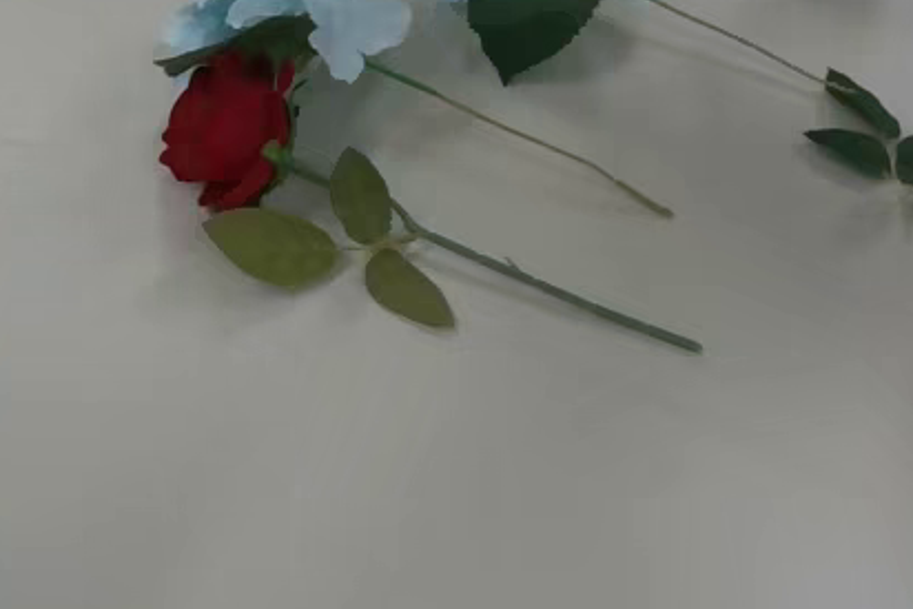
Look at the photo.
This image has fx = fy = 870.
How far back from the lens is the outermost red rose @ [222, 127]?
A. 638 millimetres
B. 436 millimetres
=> B.
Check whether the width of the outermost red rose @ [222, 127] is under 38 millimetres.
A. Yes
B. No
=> B.
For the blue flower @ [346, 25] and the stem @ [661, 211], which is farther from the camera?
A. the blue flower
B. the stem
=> B.
